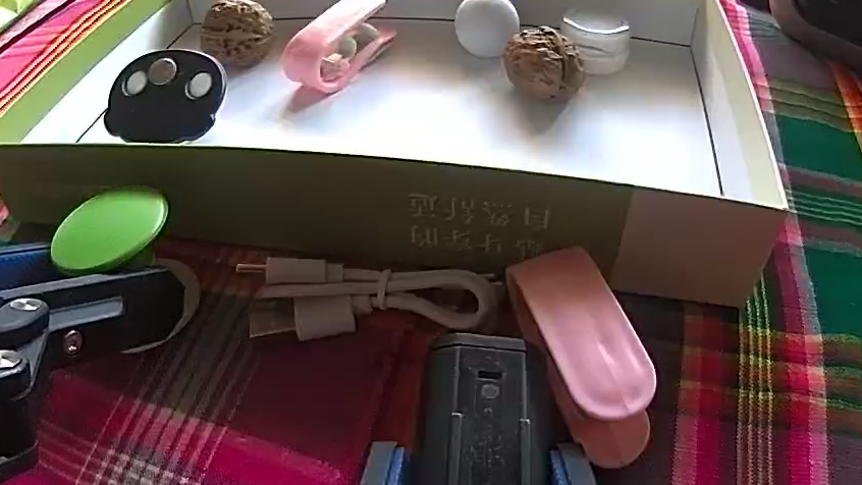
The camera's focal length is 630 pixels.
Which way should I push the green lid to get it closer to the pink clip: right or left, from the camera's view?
right
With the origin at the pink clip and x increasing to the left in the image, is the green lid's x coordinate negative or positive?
positive
